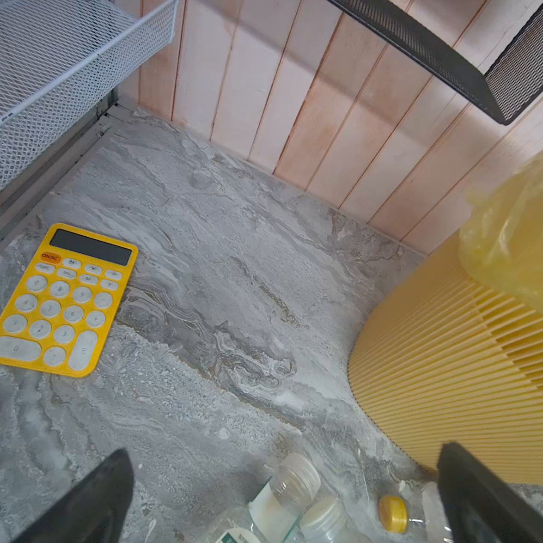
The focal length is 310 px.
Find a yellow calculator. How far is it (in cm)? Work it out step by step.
Pixel: (62, 299)
Edges: (34, 370), (90, 231)
Span in pixels = √((90 - 34)² + (370 - 231)²) = 150 px
True span ≈ 13.9 cm
Depth = focal length × true span / span in pixels = 310 × 13.9 / 150 = 28.7 cm
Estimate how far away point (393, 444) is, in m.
0.38
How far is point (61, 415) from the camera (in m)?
0.27
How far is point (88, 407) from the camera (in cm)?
27.8
